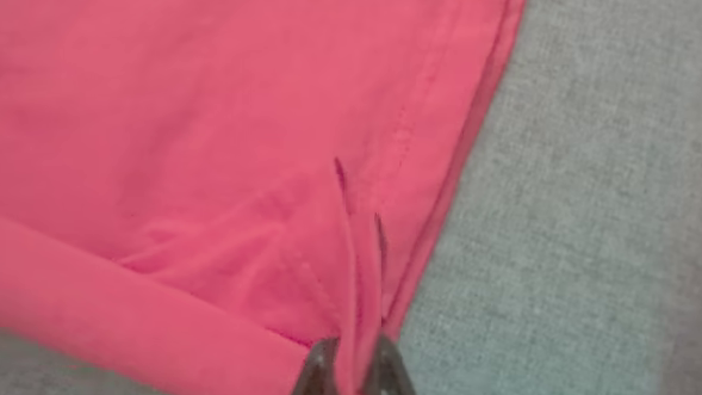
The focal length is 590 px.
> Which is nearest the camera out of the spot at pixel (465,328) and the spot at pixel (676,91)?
The spot at pixel (465,328).
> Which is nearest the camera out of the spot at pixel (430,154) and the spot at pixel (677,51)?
The spot at pixel (430,154).
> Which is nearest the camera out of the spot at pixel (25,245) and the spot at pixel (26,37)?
The spot at pixel (25,245).
